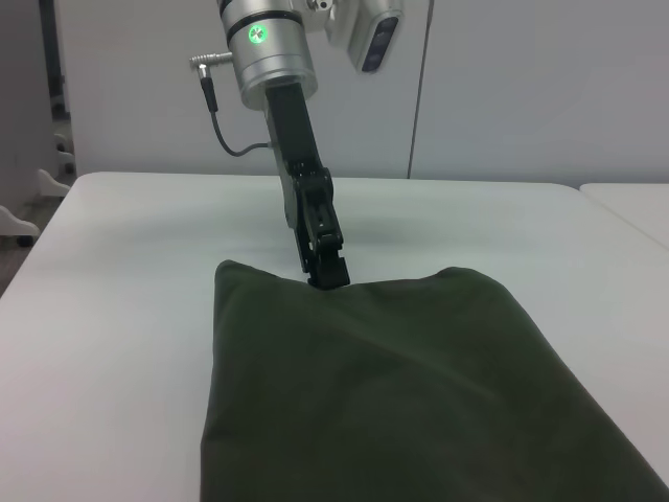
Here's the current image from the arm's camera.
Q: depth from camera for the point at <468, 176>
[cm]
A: around 81.4 cm
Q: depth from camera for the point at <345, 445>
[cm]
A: around 32.6 cm
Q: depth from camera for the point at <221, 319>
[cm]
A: around 42.3 cm
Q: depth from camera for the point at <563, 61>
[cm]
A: around 76.7 cm
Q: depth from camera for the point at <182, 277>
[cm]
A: around 50.1 cm
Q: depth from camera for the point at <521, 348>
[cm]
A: around 42.8 cm
